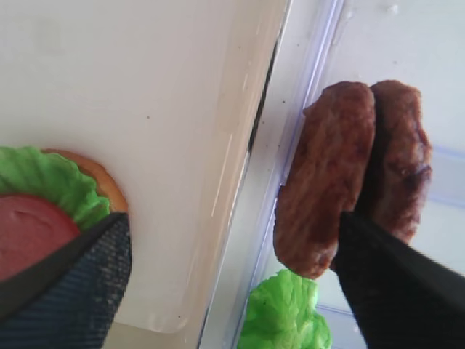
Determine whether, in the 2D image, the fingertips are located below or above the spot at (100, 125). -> Below.
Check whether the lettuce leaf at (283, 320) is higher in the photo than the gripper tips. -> No.
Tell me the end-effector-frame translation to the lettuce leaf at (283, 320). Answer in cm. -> 3.2 centimeters to the right, then 10.8 centimeters down, then 6.9 centimeters forward.
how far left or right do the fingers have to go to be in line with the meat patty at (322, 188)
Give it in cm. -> 3.3 centimeters to the right.
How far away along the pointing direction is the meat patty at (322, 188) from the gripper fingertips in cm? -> 1.3 centimeters.
